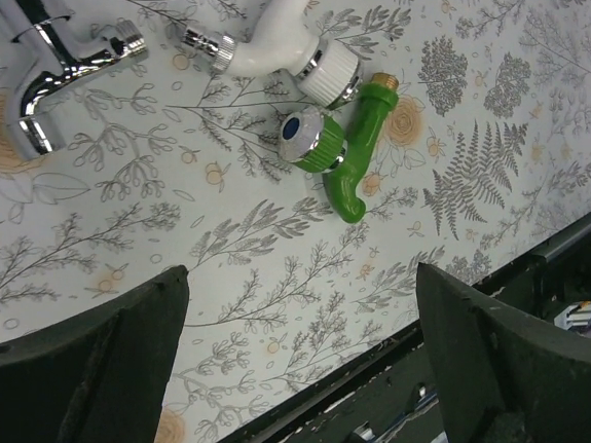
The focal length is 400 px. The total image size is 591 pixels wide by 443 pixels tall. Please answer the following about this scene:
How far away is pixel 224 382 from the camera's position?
28.3cm

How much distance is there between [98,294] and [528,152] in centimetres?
41.5

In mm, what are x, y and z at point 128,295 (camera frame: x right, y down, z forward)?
(-46, 21, 113)

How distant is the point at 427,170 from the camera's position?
1.124 ft

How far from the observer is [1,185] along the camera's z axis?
20.2 cm

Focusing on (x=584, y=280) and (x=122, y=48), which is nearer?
(x=122, y=48)

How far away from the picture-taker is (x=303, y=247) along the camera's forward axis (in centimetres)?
29.5

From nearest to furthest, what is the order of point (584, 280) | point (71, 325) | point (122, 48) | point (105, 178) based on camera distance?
point (71, 325), point (122, 48), point (105, 178), point (584, 280)

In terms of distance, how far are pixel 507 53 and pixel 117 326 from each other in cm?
40.6

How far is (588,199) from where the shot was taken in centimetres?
48.7

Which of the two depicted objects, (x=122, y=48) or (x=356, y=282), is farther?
(x=356, y=282)

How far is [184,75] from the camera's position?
0.772ft

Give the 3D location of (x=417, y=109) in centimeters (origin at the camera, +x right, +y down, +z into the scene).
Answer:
(10.0, -9.2, 32.6)

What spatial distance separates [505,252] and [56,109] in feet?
1.363

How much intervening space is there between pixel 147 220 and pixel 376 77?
0.181 m

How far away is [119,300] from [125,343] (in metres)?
0.014

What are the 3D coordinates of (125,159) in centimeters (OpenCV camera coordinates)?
(-9.5, -3.5, 22.8)

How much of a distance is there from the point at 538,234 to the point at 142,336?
46.2 cm

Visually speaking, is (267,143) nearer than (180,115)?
No

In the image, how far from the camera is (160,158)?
9.33 inches

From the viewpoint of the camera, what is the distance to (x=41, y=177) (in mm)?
210

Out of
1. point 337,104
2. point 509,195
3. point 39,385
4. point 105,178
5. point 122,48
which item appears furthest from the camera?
point 509,195

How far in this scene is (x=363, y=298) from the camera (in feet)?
1.092
